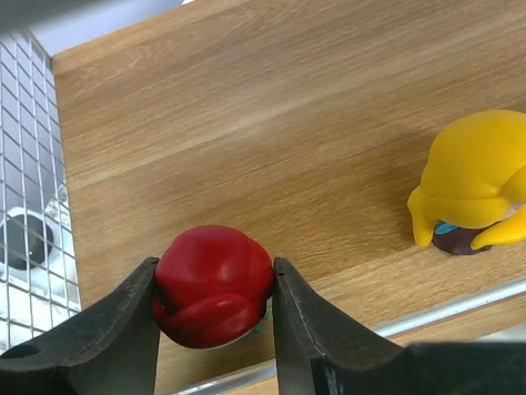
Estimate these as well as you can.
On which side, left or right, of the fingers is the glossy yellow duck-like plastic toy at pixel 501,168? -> right
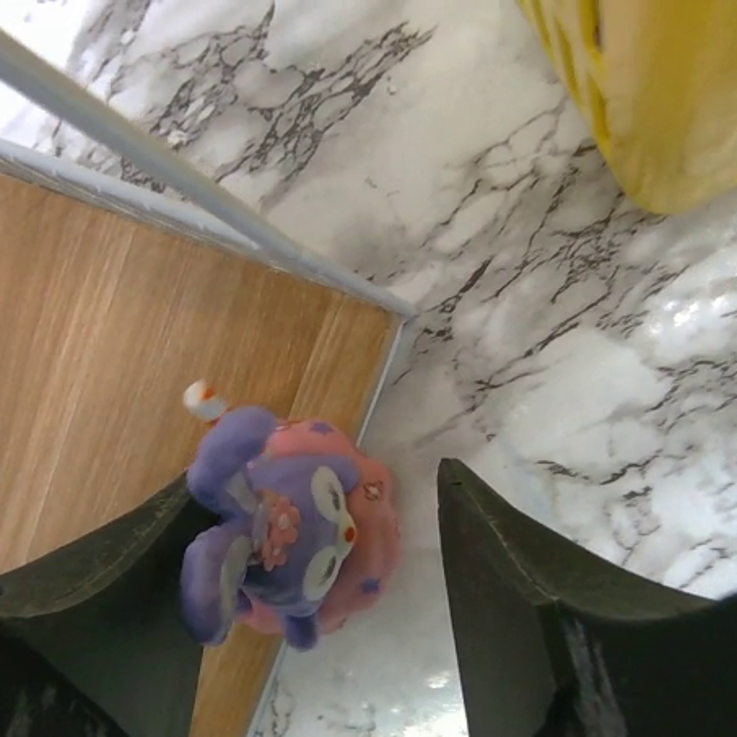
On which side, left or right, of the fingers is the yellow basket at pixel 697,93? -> right
